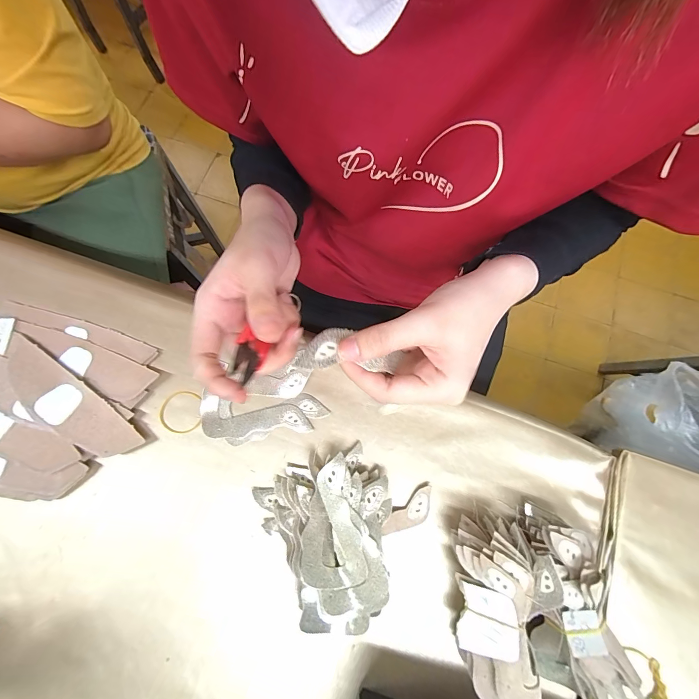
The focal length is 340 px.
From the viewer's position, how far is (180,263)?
0.729 m

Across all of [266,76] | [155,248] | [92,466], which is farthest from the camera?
[155,248]

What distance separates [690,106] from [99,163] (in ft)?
2.306

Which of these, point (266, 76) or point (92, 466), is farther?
point (92, 466)

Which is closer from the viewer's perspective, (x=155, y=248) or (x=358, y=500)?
(x=358, y=500)

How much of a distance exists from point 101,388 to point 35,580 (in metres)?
0.186

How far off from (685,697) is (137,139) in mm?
1012

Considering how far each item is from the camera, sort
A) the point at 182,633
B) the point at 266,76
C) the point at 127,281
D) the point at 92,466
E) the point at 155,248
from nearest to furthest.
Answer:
1. the point at 266,76
2. the point at 182,633
3. the point at 92,466
4. the point at 127,281
5. the point at 155,248

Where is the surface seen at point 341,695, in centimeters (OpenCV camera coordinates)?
(-0.8, 31.3, 30.4)

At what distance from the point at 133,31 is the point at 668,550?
6.383 ft

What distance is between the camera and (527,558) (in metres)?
0.285

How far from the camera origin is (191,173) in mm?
1273

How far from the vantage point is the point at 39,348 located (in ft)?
1.202

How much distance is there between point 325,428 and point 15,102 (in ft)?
1.627

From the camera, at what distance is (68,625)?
1.022ft

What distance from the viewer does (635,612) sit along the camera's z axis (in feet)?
1.052

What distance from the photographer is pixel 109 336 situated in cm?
38.1

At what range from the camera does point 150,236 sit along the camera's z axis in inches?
23.48

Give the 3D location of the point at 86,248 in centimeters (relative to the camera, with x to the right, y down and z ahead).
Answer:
(-44.5, -17.0, 56.9)

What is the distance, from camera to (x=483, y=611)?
0.287 metres

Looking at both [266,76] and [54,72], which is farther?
[54,72]

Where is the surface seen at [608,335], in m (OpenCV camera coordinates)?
(0.910, -0.049, 1.182)

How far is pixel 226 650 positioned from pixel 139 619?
0.284ft
